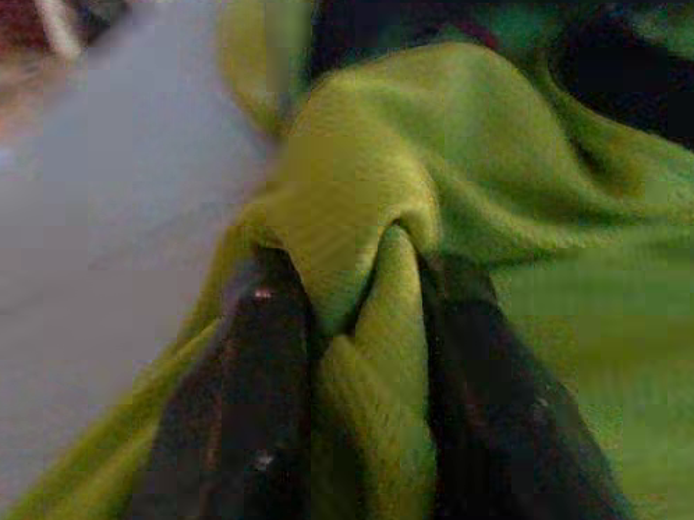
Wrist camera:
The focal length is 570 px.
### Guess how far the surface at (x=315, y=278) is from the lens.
73 mm

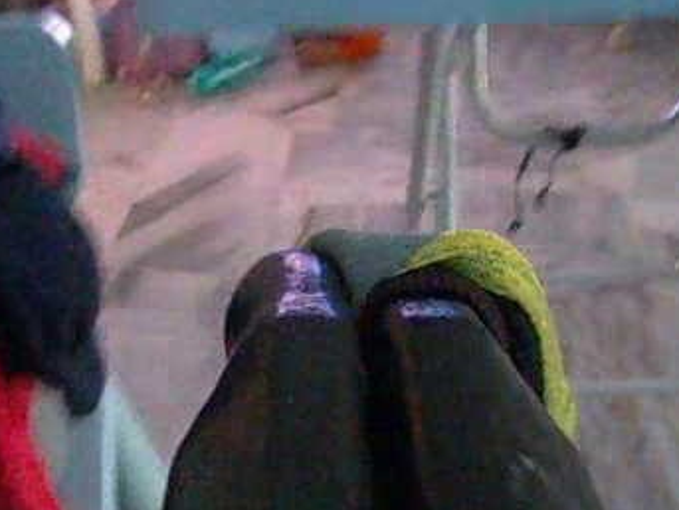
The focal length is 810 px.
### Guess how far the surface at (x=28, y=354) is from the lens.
512 mm

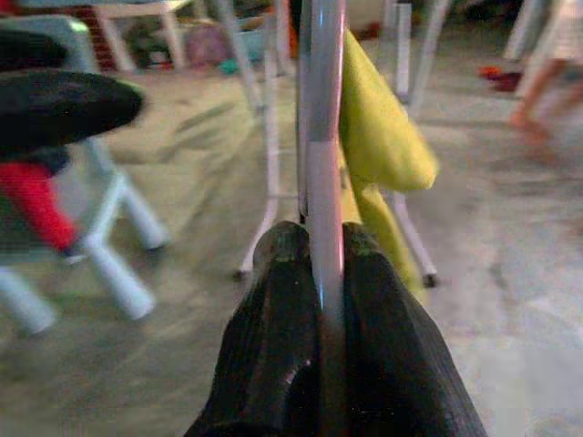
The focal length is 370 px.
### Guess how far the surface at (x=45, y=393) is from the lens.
862 mm

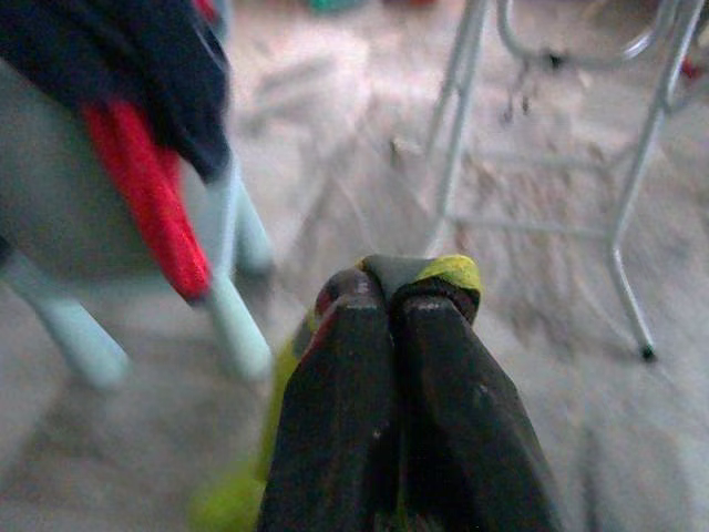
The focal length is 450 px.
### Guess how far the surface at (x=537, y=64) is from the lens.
774 mm

